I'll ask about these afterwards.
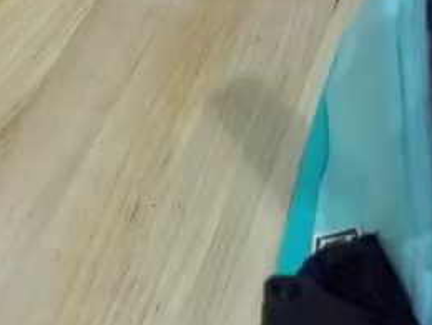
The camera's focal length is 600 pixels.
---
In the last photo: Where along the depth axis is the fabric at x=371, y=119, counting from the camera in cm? Roughly 19.2 cm.
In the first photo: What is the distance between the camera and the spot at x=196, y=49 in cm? Roughly 34.0 cm.
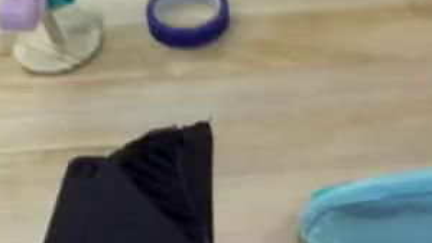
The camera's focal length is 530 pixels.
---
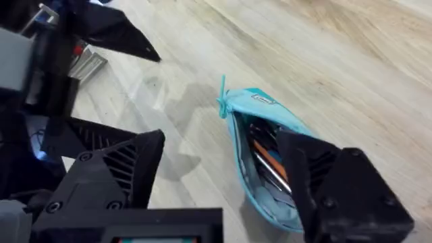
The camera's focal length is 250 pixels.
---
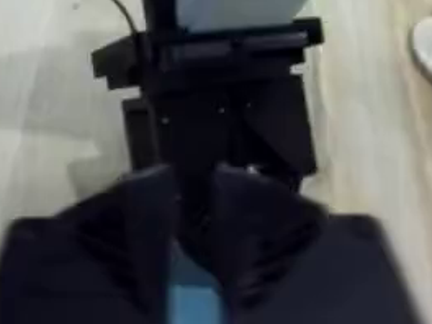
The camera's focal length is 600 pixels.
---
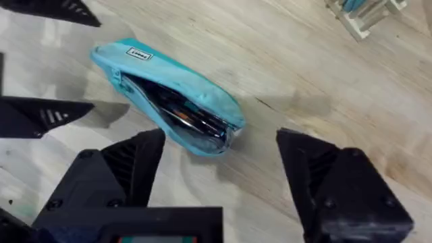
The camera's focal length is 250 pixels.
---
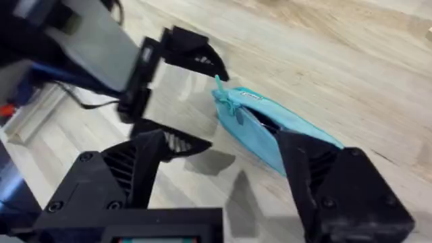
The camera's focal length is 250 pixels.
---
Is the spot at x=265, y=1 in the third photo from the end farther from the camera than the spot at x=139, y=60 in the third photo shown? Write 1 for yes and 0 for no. 0
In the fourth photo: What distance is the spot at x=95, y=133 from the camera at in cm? Roughly 40.8 cm.
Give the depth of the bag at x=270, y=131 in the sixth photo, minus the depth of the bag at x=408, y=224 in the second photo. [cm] -6.5 cm.
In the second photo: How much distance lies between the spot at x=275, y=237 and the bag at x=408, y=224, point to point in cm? Roughly 11.3 cm.
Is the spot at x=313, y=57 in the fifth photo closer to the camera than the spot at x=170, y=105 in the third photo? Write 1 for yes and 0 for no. 1
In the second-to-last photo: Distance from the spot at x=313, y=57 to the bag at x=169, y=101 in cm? Roughly 23.3 cm.
